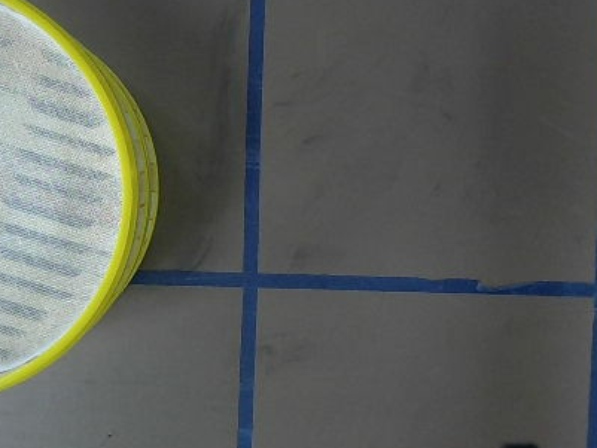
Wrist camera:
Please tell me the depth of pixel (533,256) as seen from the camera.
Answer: 483mm
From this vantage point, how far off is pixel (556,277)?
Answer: 485mm
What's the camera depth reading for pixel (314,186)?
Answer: 468mm
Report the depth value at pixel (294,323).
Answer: 472mm
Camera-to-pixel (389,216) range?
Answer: 473mm
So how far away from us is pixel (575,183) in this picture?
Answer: 482mm
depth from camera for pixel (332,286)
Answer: 472mm
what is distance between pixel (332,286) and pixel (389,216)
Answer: 61mm
